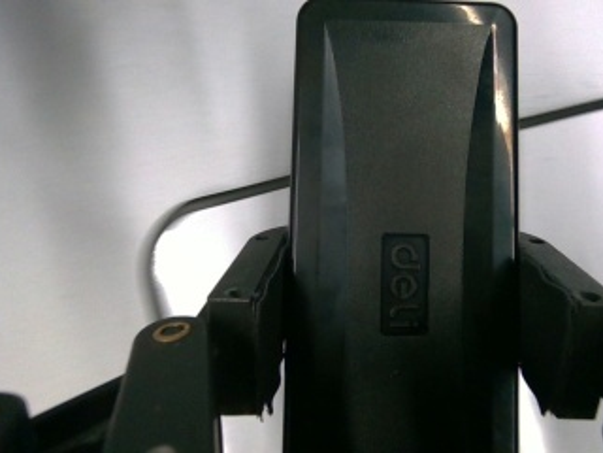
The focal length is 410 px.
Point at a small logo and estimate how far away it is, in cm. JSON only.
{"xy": [404, 261], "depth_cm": 7.6}
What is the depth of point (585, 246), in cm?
12.0
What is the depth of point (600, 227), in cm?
12.1
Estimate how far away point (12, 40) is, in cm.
11.5
